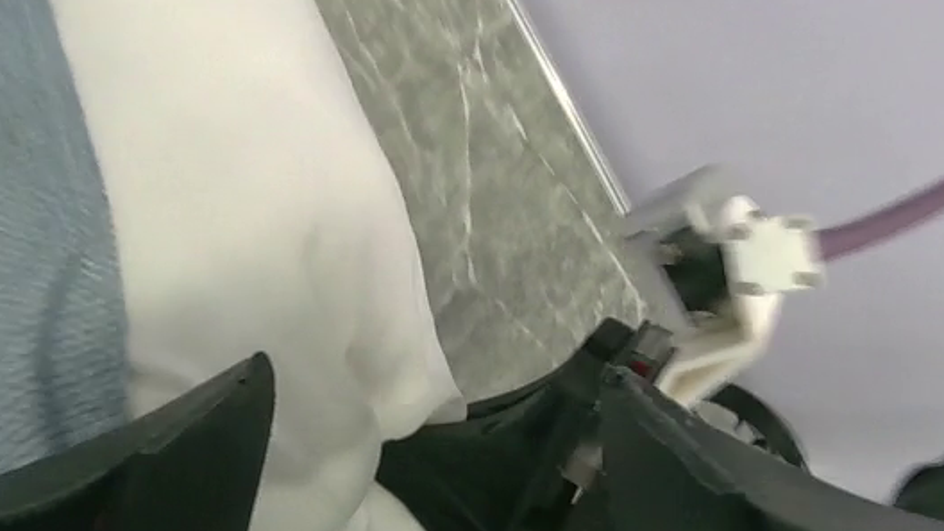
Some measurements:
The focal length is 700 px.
In the left-right direction, the dark blue-grey fabric at (x=8, y=276) is displaced from the claw by 10 cm left.
The z-distance from the camera to the dark blue-grey fabric at (x=8, y=276) is 16 cm.
